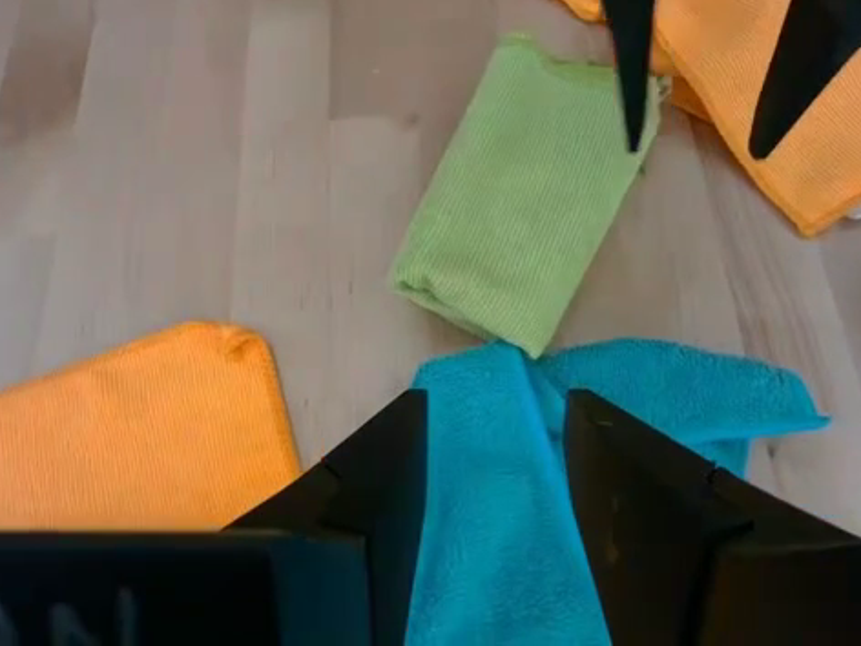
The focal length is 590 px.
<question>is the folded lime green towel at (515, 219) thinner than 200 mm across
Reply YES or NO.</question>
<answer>YES</answer>
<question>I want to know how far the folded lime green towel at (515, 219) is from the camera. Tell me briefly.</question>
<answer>Maybe 254 mm.</answer>
